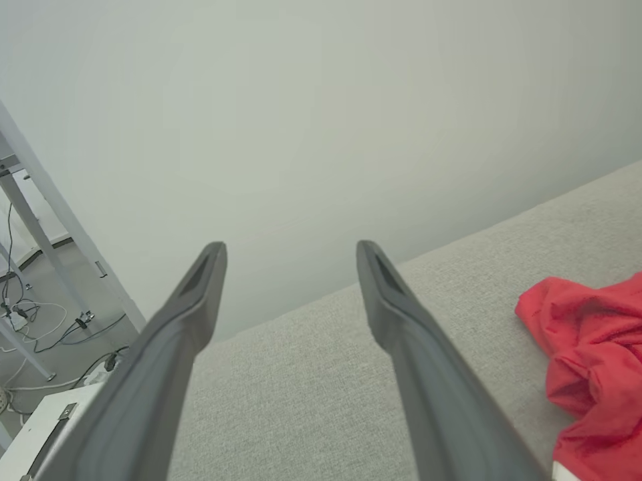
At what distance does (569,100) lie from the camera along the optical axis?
0.656m

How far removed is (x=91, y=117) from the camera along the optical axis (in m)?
0.459

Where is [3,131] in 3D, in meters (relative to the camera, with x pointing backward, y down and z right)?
(-0.432, -0.171, -0.494)

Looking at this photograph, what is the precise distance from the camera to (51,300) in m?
1.644

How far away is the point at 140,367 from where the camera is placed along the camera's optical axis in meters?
0.061

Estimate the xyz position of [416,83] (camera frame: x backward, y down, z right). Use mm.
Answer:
(-563, -267, 161)

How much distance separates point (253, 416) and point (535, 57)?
0.723 m

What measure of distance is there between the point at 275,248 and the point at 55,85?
44.5 cm

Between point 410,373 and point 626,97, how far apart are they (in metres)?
0.911

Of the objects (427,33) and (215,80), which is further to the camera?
(427,33)

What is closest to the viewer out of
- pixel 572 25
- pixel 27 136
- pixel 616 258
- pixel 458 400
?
pixel 458 400

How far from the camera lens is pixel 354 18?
1.626 ft

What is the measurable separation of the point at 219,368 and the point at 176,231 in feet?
0.939

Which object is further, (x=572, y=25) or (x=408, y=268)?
(x=572, y=25)

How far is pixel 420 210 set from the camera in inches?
26.37

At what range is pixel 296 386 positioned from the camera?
32.5cm

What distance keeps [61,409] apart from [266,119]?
773mm

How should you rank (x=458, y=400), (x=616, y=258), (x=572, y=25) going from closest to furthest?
(x=458, y=400) < (x=616, y=258) < (x=572, y=25)

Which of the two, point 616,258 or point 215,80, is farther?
point 215,80

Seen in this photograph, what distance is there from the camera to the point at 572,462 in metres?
0.208

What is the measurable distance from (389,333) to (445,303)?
310 mm

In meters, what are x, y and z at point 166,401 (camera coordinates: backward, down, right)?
(-0.063, 0.033, -0.031)

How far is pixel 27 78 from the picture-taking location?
41.6cm
